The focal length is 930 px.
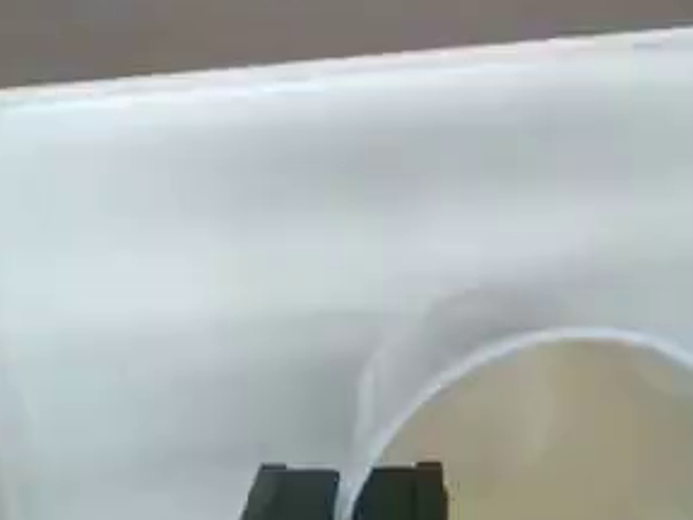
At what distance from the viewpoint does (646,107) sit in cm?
26.0

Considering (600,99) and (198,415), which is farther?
(198,415)

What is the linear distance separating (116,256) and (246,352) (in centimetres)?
4.8

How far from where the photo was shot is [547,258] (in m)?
0.27

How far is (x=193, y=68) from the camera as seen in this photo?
0.27m

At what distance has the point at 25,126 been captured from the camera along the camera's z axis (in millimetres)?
269

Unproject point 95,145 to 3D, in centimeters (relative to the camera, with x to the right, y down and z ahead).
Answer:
(-7.1, -3.3, 27.0)

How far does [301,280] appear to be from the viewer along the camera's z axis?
0.28m

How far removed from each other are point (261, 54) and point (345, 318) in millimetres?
81

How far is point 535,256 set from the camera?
272 mm

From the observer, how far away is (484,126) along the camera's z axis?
26.3 centimetres

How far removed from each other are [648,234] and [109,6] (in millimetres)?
168

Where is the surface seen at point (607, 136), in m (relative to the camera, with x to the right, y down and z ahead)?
(0.075, -0.036, 0.262)

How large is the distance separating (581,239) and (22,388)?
17.4 cm

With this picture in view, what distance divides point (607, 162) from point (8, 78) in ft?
0.57

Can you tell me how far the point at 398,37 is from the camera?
26.1cm

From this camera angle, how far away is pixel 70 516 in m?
0.30

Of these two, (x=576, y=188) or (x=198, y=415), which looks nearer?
(x=576, y=188)

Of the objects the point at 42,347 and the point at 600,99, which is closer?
the point at 600,99

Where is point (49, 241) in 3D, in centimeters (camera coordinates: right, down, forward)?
(-8.6, -0.6, 27.8)

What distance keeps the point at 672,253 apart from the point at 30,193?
18.8 centimetres
